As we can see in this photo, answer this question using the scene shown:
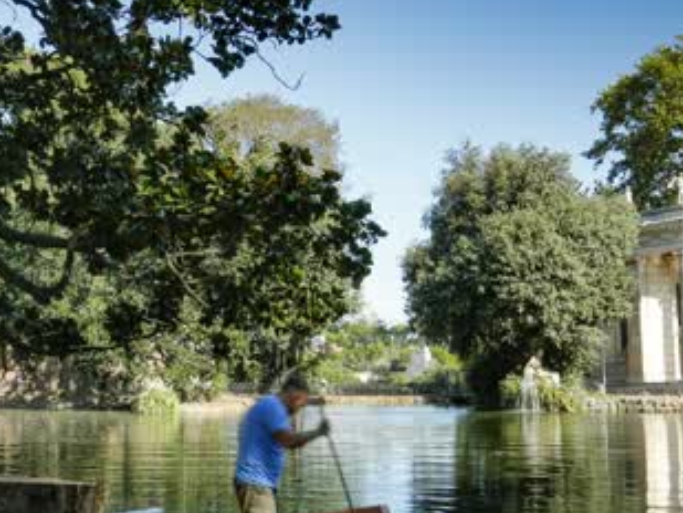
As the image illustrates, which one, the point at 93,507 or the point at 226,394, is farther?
the point at 226,394

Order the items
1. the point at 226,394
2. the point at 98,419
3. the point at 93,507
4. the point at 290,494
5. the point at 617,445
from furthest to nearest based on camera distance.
the point at 226,394 → the point at 98,419 → the point at 617,445 → the point at 290,494 → the point at 93,507

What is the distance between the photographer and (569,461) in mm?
27295

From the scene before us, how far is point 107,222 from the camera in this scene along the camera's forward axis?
28.5ft

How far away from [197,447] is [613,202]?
34.4 metres

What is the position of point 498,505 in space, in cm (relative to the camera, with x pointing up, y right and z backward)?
(-420, 264, -1912)

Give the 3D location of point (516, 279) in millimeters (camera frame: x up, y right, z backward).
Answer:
(-1108, 8187, -53757)

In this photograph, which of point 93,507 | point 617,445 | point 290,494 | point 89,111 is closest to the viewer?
point 93,507

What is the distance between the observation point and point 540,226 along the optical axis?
5476cm

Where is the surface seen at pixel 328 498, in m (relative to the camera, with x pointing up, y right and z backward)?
(-4.28, -0.24, -19.87)

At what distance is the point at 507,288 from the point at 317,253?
44.7 meters

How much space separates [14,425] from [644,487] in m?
28.3

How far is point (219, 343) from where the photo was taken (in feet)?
34.1

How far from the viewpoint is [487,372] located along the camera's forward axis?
6144cm

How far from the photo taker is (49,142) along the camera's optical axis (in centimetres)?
1102

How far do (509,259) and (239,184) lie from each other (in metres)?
45.5

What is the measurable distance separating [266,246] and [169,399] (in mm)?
51127

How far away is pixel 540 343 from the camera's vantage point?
55786 millimetres

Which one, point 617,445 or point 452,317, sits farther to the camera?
point 452,317

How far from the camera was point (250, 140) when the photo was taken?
6567cm

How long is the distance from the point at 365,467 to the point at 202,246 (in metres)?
16.9

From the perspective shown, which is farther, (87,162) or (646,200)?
(646,200)

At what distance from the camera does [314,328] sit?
10793mm
